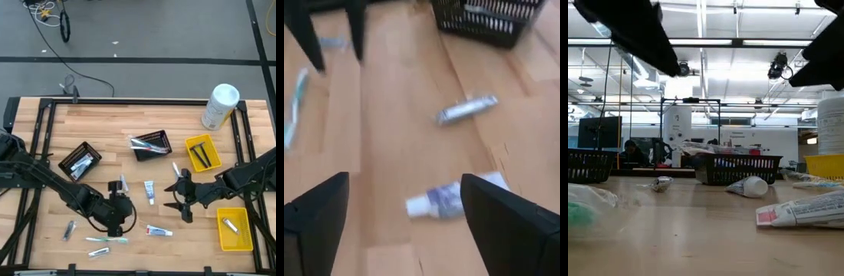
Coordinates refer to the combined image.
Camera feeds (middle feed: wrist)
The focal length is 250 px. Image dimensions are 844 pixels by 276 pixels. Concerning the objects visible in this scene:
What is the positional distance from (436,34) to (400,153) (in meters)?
0.248

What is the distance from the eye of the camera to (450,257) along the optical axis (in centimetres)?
21.4

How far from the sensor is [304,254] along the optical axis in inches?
2.36

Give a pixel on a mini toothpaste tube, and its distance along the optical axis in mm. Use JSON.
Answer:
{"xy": [450, 201], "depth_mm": 224}

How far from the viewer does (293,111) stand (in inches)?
12.54

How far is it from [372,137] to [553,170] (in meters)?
0.193

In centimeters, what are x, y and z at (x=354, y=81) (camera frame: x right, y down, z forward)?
(-10.2, -8.5, 36.1)

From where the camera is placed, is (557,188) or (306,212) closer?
(306,212)

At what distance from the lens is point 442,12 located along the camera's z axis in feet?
1.310

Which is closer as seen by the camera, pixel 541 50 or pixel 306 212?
pixel 306 212

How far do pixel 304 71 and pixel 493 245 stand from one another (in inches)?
14.99

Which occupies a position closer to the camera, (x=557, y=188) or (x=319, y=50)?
(x=319, y=50)

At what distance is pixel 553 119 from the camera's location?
0.305 metres

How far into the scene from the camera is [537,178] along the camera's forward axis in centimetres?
25.9

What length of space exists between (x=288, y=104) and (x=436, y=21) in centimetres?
27.4

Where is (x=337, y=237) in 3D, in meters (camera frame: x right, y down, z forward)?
(-0.030, 0.036, 0.086)

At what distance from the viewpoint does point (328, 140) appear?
0.293 metres

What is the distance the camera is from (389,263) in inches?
8.24
